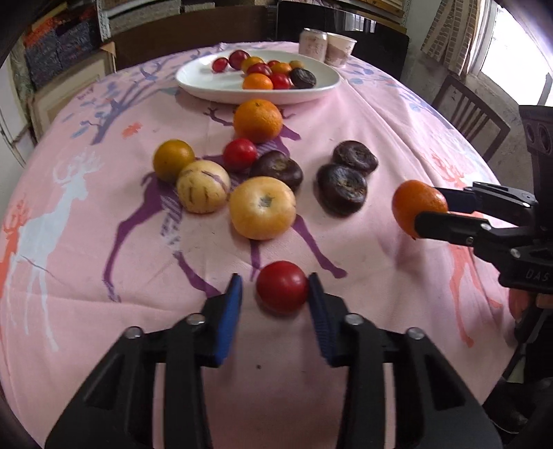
Range to pixel [338, 378], in cm? Reply in plain English.
About 10.2 centimetres from the camera.
Looking at this photo, what's the depth of pixel [199, 358], in cm? Reply in plain English.
6.3 centimetres.
Now determine: pixel [309, 115] or pixel [406, 251], which is farther from the camera? Reply in plain English.
Pixel [309, 115].
which is nearer, pixel [320, 87] or pixel [182, 56]
Reply in plain English.
Pixel [320, 87] is the nearer one.
Find the depth of pixel [414, 304]. (Unit: cm) Reply in plain English.
It's 12.5 centimetres away.
Distance of pixel [414, 304] relative to pixel [338, 378], in cm? Reply in plain English.
About 7.7 centimetres, straight-line.
distance pixel [309, 115] and pixel [199, 358]
(Unit: cm) Reply in plain English.
~26.8 centimetres
